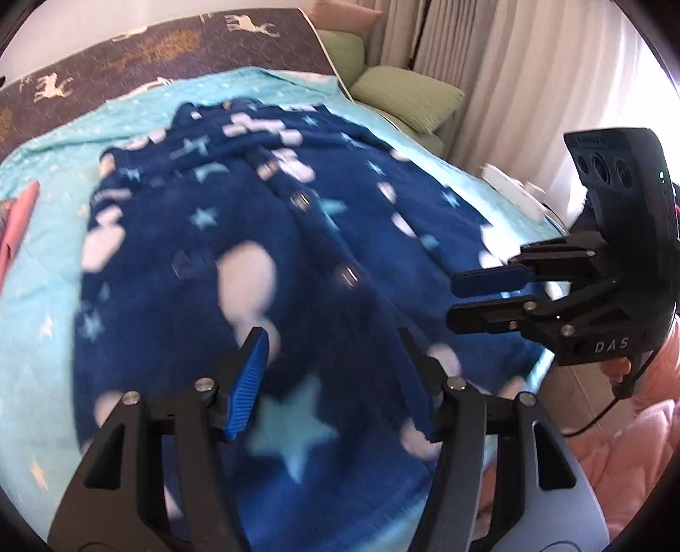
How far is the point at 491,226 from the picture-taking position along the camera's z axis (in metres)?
0.261

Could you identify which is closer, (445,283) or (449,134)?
(445,283)

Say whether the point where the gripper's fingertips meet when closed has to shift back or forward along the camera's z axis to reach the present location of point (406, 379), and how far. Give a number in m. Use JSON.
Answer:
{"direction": "back", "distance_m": 0.036}

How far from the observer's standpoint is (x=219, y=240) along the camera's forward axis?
0.185m

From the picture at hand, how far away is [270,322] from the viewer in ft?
0.484

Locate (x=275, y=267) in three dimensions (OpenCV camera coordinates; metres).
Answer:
(-0.035, -0.001, 0.169)

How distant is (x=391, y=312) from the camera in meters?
0.164

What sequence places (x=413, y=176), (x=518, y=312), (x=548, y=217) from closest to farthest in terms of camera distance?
(x=518, y=312), (x=413, y=176), (x=548, y=217)

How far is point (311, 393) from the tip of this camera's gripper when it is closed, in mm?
33

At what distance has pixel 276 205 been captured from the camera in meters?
0.209

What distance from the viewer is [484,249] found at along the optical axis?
0.744ft

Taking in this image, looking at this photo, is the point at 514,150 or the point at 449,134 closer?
the point at 514,150

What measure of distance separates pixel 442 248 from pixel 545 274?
3.80 inches

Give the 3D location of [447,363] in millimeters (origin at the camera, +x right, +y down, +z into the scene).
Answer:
(80, 64, 156)

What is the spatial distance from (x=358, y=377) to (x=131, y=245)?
7.61 inches

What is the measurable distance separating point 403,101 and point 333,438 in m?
1.169

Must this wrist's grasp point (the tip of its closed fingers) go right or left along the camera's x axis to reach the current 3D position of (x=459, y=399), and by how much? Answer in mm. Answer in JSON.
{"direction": "right", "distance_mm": 41}

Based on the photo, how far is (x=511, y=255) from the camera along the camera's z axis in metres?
0.230

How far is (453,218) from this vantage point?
250 millimetres

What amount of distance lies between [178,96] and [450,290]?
91.0 centimetres

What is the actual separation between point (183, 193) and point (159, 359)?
165mm

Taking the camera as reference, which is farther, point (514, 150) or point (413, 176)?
point (514, 150)

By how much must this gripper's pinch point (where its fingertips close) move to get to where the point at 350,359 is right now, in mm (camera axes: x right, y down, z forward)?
(12, 16, 9)

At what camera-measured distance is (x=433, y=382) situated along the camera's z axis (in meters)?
0.079

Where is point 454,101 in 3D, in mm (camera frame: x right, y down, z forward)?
(512, -683, 816)

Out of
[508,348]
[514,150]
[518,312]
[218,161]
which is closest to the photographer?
[518,312]

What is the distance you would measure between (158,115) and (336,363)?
83.6cm
